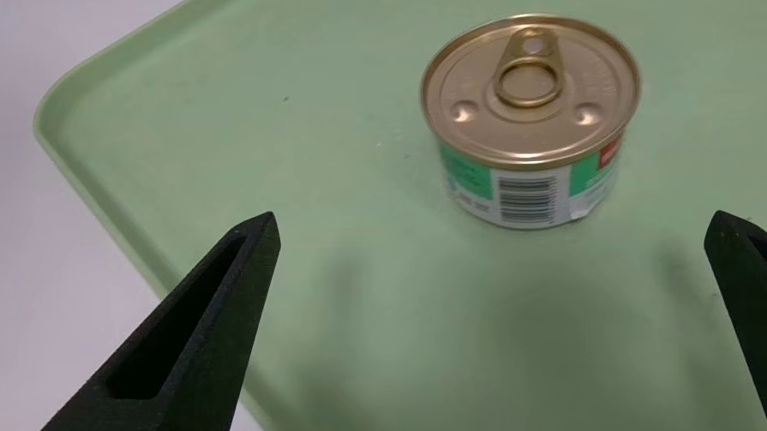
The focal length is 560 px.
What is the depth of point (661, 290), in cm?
16.4
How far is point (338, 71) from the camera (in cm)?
24.2
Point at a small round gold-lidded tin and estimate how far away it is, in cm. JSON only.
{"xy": [530, 81], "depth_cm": 17.2}
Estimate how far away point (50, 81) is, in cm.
27.5
